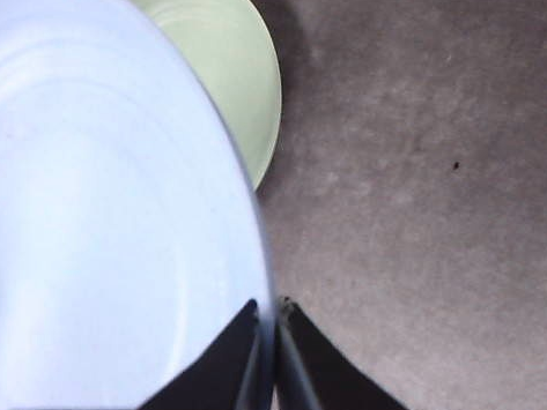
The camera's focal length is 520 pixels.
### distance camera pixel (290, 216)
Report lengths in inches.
Maybe 13.7 in.

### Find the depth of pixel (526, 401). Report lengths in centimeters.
Around 27.4 cm.

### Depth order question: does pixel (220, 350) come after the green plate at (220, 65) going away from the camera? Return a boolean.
False

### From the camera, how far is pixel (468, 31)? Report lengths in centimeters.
The camera is 29.6 cm from pixel (468, 31).

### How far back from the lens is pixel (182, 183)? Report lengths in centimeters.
16.2 cm.

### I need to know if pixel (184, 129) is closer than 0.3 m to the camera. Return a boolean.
True

